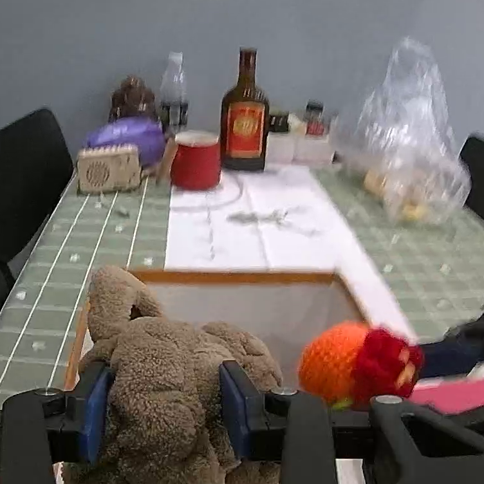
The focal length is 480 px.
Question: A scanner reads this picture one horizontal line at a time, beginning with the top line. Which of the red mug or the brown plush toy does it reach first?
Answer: the red mug

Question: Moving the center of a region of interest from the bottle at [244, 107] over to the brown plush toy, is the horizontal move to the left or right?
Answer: left

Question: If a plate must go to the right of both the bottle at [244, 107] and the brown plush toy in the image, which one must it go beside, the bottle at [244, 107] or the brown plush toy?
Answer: the bottle

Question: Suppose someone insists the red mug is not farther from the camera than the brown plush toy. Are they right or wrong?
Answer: wrong

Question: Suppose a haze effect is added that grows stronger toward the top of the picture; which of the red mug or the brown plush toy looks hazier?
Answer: the red mug

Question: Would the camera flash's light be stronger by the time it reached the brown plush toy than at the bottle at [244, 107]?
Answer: yes

